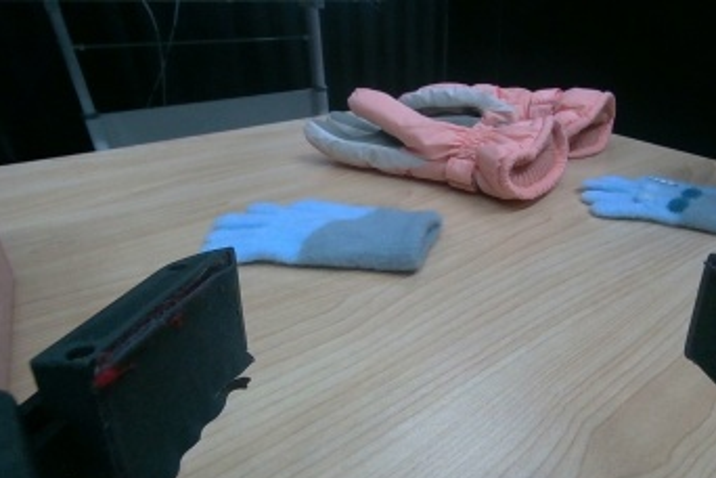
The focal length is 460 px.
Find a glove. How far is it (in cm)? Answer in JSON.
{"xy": [312, 233], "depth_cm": 25.8}
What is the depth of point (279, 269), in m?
0.247
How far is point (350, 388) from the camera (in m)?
0.174
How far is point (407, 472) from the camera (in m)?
0.144
